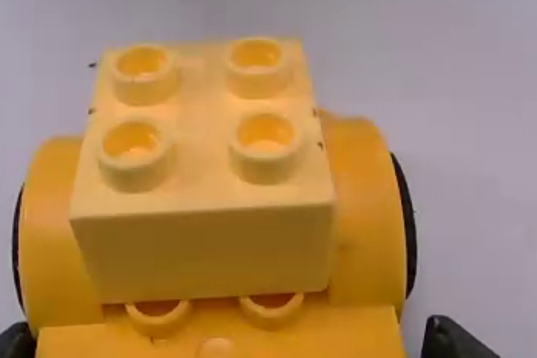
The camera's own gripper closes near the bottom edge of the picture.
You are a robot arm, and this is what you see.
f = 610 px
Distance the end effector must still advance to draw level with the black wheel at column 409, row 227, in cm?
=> 0.8
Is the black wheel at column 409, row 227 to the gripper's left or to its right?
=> right
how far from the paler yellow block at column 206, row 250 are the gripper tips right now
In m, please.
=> 0.030
